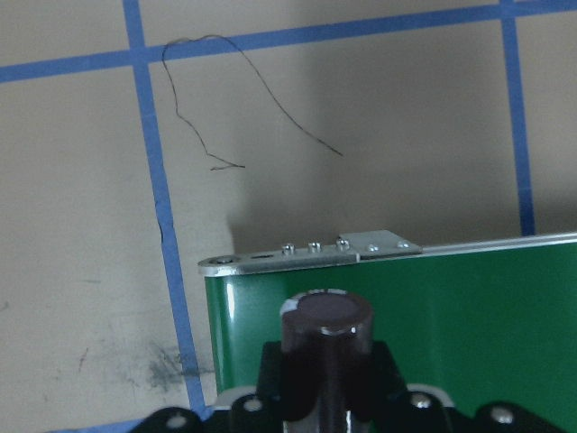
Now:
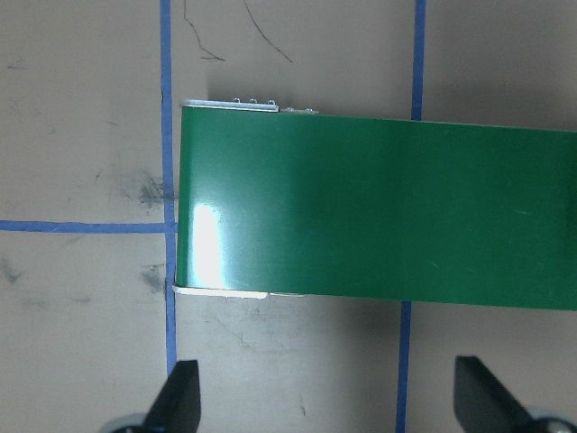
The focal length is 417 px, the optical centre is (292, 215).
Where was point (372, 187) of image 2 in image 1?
[518, 350]
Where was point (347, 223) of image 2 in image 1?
hidden
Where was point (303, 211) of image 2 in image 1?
hidden
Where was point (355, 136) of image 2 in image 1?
[484, 279]
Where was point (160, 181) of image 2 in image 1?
[176, 352]
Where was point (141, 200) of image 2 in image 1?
[153, 384]
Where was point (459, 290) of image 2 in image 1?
out of view
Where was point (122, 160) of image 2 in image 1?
[115, 331]
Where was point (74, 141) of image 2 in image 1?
[39, 315]
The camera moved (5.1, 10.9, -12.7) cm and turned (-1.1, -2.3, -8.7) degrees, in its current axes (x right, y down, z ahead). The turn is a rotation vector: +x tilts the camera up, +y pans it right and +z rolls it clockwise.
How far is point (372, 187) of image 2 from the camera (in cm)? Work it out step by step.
Match in image 1: (518, 350)
Lens distortion: small
Without the rotation = (518, 350) rotated by (1.1, 2.3, 8.7) degrees = (515, 378)
Parallax in y = 378 − 187 = 191 px
Pixels from centre = 378 − 215 = 163 px
Depth = (focal length × move down − pixels from centre × move ahead) ÷ parallax = (417 × 10.9 − 163 × (-12.7)) ÷ 191 = (4545.3 − (-2070.1)) ÷ 191 = 6615.4 ÷ 191 = 34.6 cm
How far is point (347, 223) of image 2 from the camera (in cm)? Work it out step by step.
Match in image 1: hidden, so can't triangulate
Depth ≈ 34.9 cm
